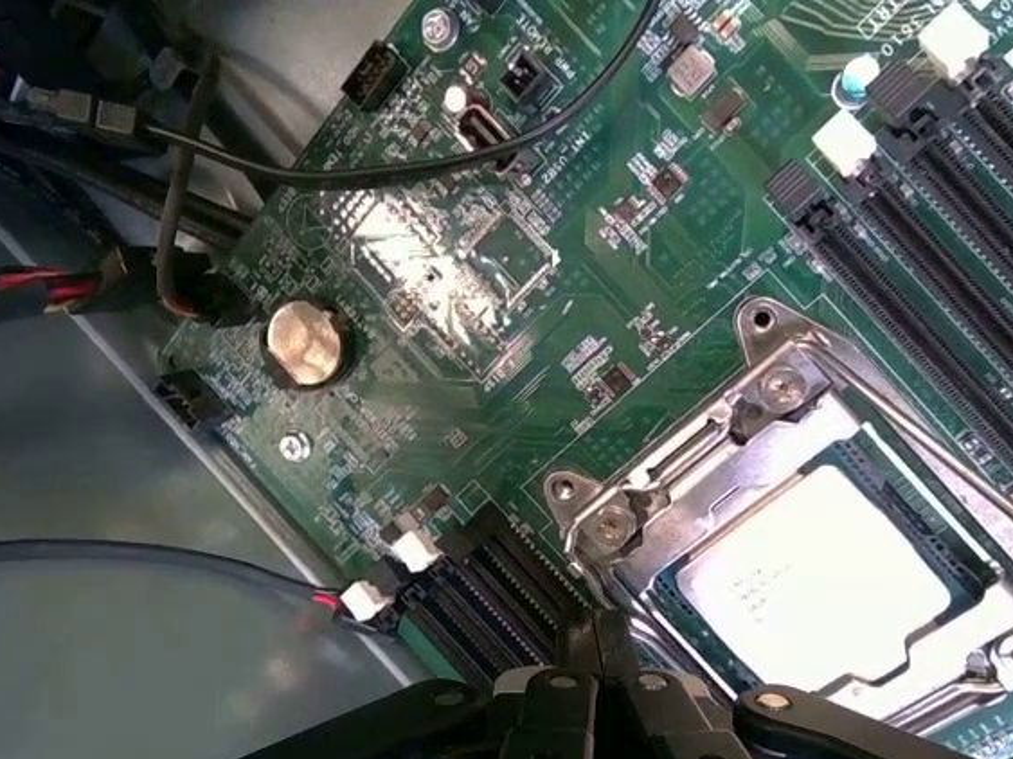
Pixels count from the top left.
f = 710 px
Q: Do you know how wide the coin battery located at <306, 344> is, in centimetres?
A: ~2.1 centimetres.
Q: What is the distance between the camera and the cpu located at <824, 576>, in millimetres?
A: ~143 millimetres.
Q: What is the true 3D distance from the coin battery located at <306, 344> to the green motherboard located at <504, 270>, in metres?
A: ~0.050 metres.
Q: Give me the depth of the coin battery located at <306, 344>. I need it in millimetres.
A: ~166 millimetres.
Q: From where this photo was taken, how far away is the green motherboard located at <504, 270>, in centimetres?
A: ~15.4 centimetres.
